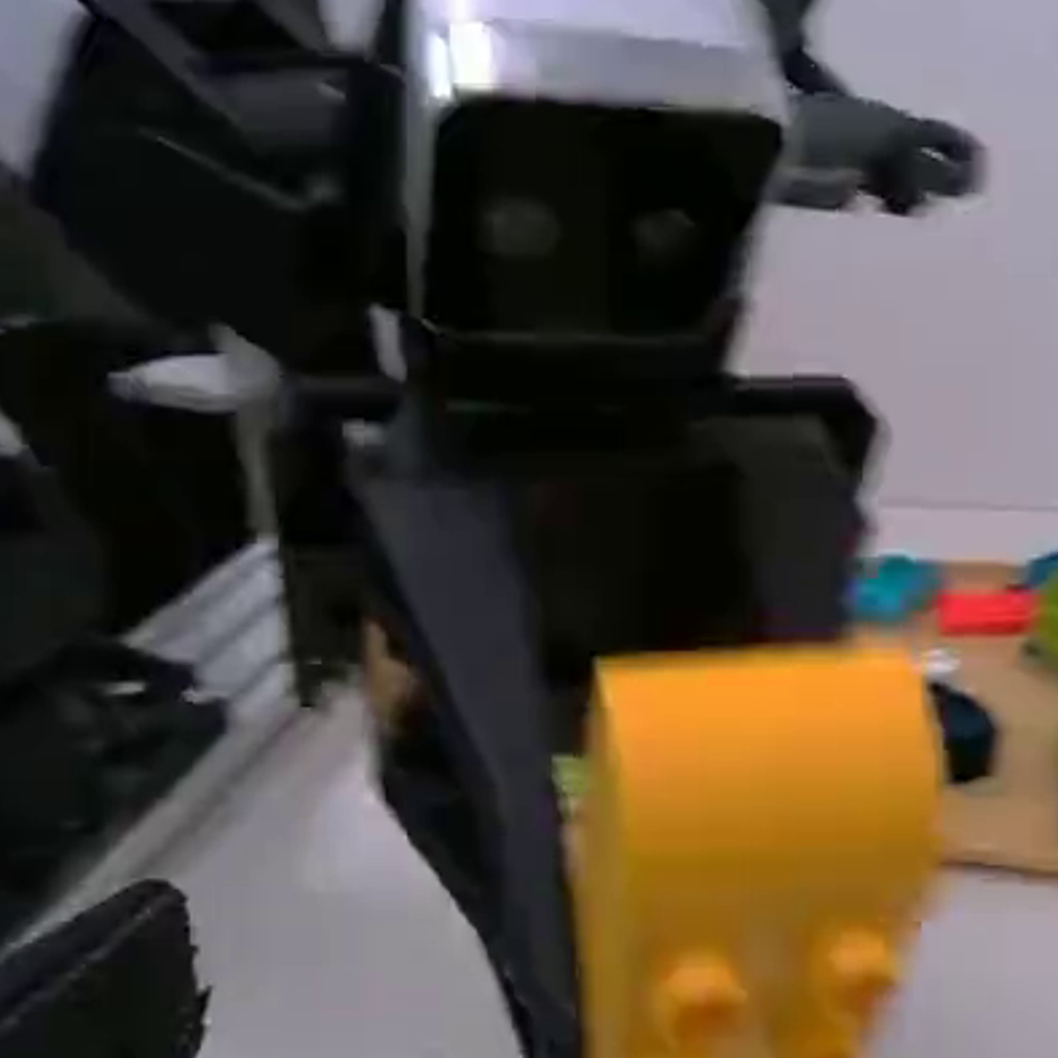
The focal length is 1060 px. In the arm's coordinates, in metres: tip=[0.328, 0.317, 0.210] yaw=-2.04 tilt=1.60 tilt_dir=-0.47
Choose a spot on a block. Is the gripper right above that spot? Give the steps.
Block: pixel (764, 820)
Spot straight below the gripper: (675, 933)
Error right in the image ≈ 0.008 m
Error up in the image ≈ 0.003 m
Image right, in the arm's axes = (cos(yaw), sin(yaw)) = (cos(-2.04), sin(-2.04)) = (-0.452, -0.892)
Image up, in the arm's axes = (-sin(yaw), cos(yaw)) = (0.892, -0.452)
Move = error right × image right + error up × image up = 0.008 × (-0.452, -0.892) + 0.003 × (0.892, -0.452) = (-0.001, -0.008) m
Goal = tip + move = (0.328, 0.317) + (-0.001, -0.008) = (0.327, 0.309) m
Distance to move = √((-0.001)² + (-0.008)²) = 0.008 m
Lined up (within 0.02 m)? 0.008 < 0.02, so yes
